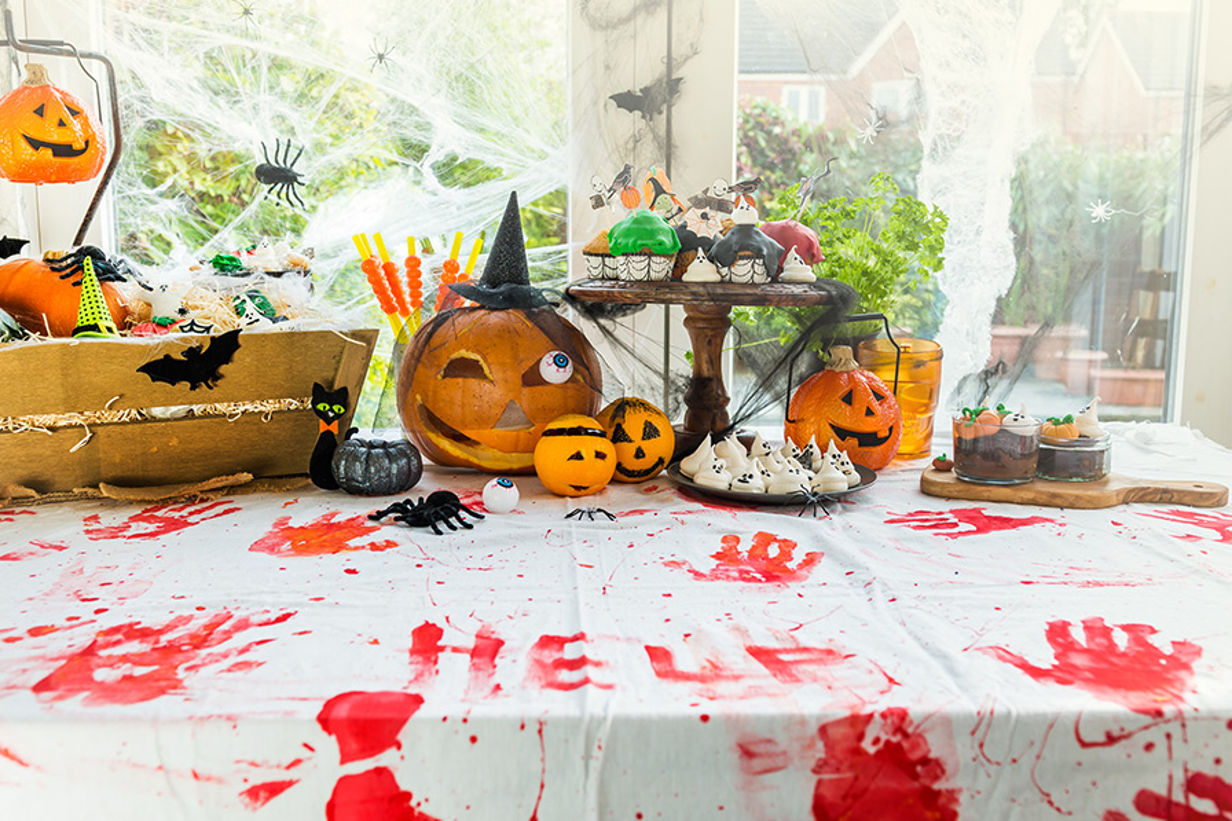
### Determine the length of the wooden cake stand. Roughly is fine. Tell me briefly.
It's 1 foot long.

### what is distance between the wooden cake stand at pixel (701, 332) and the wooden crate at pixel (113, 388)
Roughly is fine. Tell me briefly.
About 2 feet.

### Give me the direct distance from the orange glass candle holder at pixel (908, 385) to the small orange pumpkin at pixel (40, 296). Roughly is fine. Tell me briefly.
roughly 3 feet

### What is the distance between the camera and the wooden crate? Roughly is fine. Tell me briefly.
Approximately 5 feet.

